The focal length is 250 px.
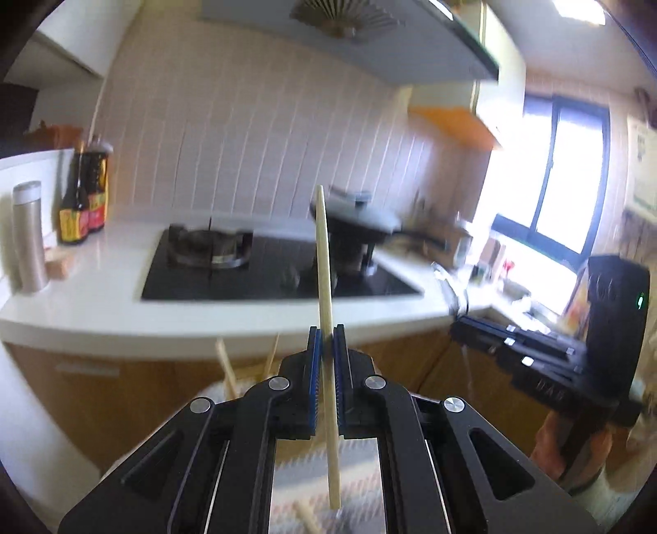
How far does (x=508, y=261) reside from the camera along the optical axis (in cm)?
125.3

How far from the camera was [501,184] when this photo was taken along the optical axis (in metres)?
1.263

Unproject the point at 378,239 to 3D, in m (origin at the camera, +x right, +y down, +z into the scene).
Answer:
(0.140, -0.092, 0.691)

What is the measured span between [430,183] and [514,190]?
0.641 metres

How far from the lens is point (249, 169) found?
810 mm

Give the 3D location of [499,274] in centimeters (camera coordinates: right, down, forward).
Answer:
(97.7, 0.8, 120.4)

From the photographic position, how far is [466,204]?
1287 millimetres

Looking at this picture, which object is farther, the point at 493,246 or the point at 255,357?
the point at 493,246

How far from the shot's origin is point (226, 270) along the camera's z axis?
53.6 cm

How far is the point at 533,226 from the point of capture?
1.140m

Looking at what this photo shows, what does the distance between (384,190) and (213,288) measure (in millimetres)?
922

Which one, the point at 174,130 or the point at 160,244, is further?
the point at 174,130

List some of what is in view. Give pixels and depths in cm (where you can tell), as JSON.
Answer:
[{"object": "steel flask", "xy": [27, 238]}, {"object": "white counter", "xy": [95, 296]}, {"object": "striped mat", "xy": [361, 477], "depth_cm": 28.6}, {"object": "chopstick", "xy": [325, 263]}, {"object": "black gas hob", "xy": [263, 271], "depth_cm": 58.4}, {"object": "window", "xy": [563, 173]}]

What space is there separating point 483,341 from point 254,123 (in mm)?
894

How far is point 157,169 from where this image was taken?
64.8 centimetres

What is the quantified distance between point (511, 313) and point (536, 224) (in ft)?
2.506

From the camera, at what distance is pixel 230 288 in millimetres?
477

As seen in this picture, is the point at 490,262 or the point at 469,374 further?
the point at 490,262
